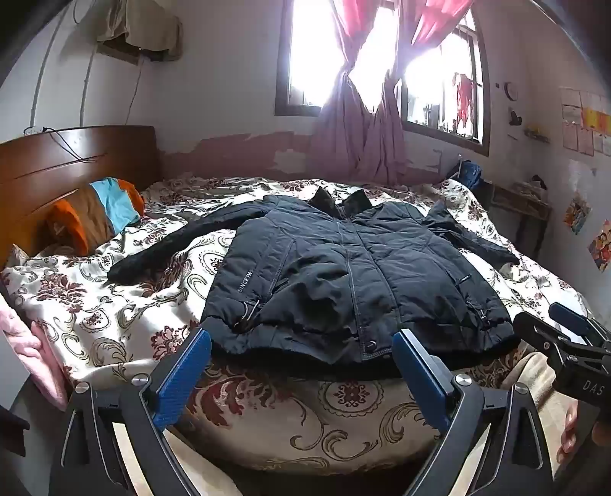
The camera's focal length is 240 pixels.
> Checking: how far is the point at (x=369, y=292) from my camera right now? Tell me briefly.
33.0 centimetres, roughly.
> So how far away from us is the point at (x=109, y=362) in this picture? Tell me briefly.
Maybe 23.9 centimetres.
> Give the pixel coordinates of a dark navy padded jacket. Answer "can't see it" if you can't see it.
(x=343, y=275)
